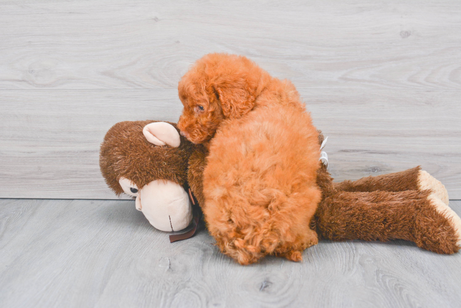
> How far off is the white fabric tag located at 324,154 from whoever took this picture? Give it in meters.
Roughly 0.619 meters.
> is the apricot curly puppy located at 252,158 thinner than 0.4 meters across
yes
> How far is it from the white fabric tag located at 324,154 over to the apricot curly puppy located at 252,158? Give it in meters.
My estimate is 0.166 meters.
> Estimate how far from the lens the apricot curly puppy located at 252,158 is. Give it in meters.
Depth: 0.499 meters.
